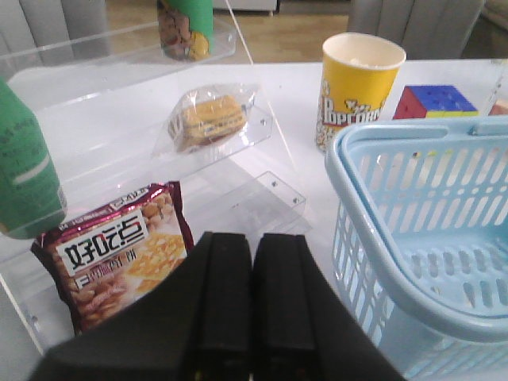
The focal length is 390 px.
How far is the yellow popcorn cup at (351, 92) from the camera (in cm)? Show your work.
Real size ≈ 9.7 cm
Endpoints: (320, 90), (387, 95)
Apparent size = √((387 - 320)² + (95 - 90)²) = 67 px
Distance = focal length × real size / apparent size = 390 × 9.7 / 67 = 56.5 cm
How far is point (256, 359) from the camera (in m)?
0.074
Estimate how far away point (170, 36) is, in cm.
46.0
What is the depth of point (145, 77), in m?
0.445
